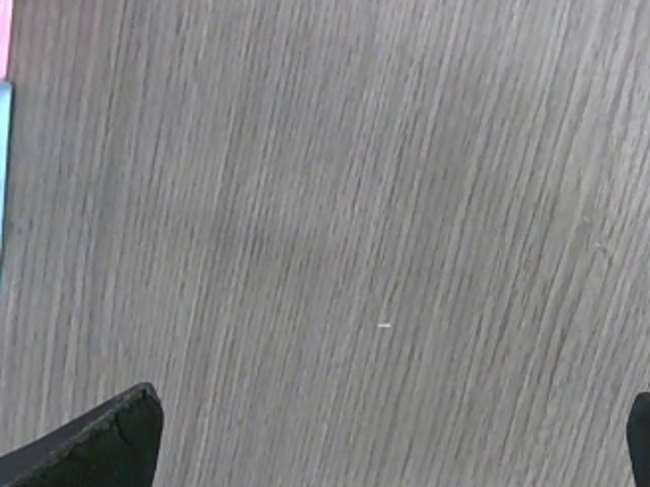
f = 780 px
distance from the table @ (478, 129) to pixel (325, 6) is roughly 5.7 centimeters
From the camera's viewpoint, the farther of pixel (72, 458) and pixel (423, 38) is pixel (423, 38).
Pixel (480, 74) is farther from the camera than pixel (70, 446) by 11.3 centimeters.
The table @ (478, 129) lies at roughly 22.9 centimeters from the camera.
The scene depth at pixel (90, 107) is 25.9 centimeters.
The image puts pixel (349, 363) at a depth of 24.8 centimeters.
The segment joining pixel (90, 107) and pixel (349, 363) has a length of 11.5 centimeters.
